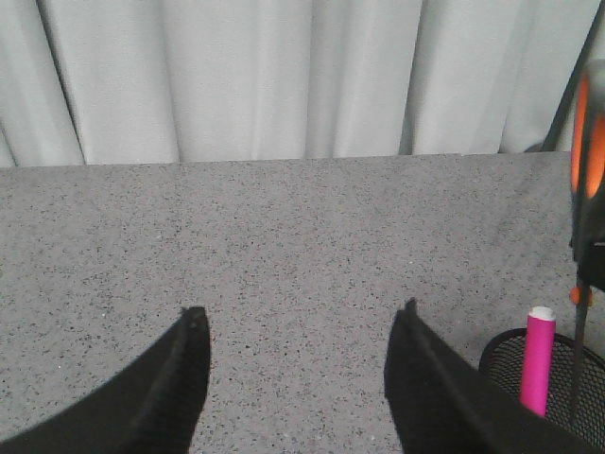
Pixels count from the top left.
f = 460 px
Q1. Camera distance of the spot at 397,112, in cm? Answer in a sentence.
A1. In camera coordinates, the spot at 397,112 has a depth of 60 cm.

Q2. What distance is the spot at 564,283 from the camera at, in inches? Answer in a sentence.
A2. In this image, the depth of the spot at 564,283 is roughly 19 in.

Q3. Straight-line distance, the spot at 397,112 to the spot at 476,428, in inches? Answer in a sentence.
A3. A straight line from the spot at 397,112 to the spot at 476,428 would be 22 in long.

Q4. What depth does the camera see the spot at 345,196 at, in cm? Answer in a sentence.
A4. The spot at 345,196 appears at a camera distance of 55 cm.

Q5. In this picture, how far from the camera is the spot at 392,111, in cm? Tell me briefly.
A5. The depth of the spot at 392,111 is 60 cm.

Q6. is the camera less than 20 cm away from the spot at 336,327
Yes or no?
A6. no

